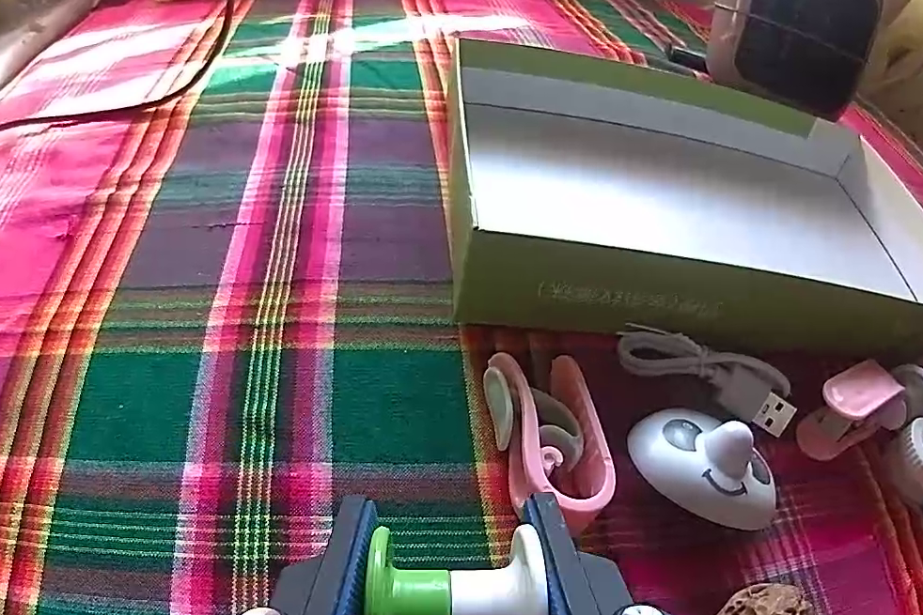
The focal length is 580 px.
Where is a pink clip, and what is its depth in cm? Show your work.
Location: (548, 431)
Edge pixels: (508, 452), (600, 426)
Apparent span = sqrt((600 - 508)^2 + (452 - 426)^2) = 96 px
Actual span ≈ 2.3 cm
Distance from the camera = focal length * actual span / apparent span = 580 * 2.3 / 96 = 13.9 cm
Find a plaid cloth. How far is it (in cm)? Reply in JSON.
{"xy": [104, 389], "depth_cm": 14.6}
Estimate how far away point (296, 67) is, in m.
0.274
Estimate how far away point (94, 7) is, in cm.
35.5
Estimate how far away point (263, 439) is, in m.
0.144
